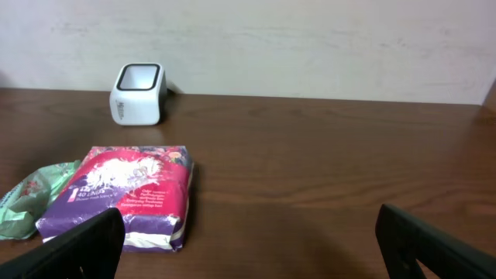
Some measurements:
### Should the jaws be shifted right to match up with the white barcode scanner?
no

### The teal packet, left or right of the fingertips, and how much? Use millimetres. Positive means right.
-223

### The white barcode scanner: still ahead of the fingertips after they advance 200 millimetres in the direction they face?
yes

